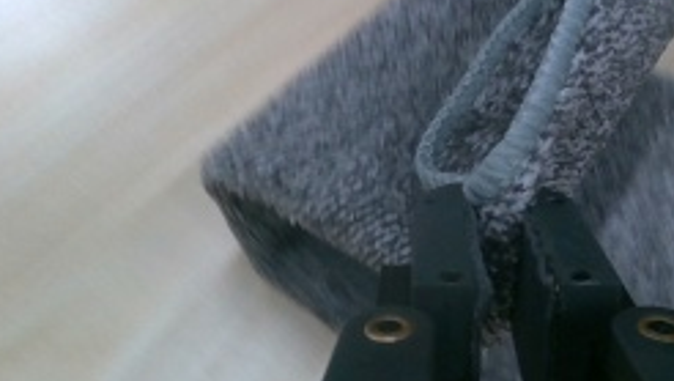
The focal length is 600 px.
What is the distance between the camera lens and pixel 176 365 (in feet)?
0.517

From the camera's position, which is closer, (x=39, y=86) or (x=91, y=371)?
(x=91, y=371)

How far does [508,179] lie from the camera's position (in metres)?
0.093

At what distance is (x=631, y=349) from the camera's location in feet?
0.194

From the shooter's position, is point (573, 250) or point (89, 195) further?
point (89, 195)

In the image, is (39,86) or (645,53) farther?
(39,86)

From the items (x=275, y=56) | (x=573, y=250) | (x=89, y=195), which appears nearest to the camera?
(x=573, y=250)

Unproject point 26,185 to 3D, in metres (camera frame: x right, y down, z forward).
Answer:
(-0.087, -0.002, 0.183)

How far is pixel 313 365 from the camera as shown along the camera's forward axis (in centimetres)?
15.7

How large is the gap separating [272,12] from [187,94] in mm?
46

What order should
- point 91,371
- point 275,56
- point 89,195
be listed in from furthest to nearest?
point 275,56
point 89,195
point 91,371

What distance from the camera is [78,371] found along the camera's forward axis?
15.7cm

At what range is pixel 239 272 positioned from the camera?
0.170m

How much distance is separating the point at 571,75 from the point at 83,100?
0.510 ft

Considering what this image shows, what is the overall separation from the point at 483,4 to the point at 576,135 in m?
0.076

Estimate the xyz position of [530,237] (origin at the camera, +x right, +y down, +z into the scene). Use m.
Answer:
(0.028, 0.007, 0.082)

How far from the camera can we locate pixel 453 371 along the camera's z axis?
0.244ft

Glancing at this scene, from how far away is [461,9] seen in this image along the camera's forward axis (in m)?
0.158

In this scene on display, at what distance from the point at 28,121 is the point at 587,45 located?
0.165 m

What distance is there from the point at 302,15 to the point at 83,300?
12.0 centimetres

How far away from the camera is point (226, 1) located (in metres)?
0.223

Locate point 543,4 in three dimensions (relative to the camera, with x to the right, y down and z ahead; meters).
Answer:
(0.043, -0.039, 0.118)
